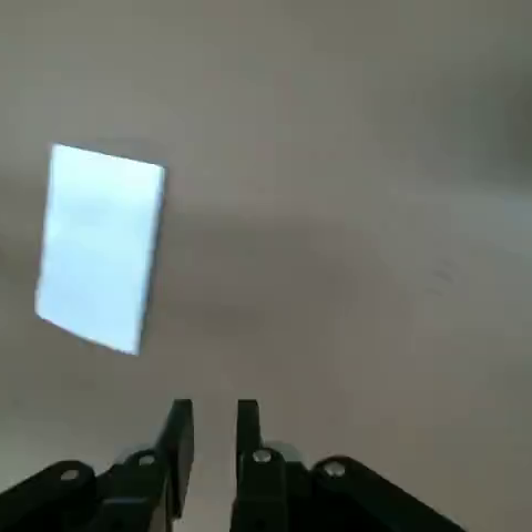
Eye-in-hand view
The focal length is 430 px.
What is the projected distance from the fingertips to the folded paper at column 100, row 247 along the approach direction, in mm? 349
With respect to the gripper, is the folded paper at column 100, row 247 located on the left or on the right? left
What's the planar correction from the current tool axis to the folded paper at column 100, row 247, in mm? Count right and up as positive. [-155, 38]
